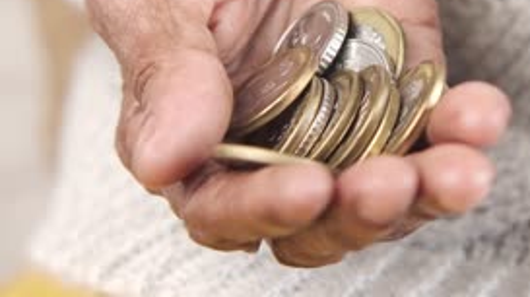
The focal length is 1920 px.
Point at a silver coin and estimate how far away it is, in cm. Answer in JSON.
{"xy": [319, 121], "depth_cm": 42.9}
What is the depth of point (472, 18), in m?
0.558
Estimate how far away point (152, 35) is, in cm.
43.6
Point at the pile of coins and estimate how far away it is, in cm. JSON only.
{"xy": [332, 94], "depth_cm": 44.2}
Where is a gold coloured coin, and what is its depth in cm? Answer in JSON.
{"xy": [364, 117], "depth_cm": 42.4}
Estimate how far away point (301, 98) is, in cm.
44.0
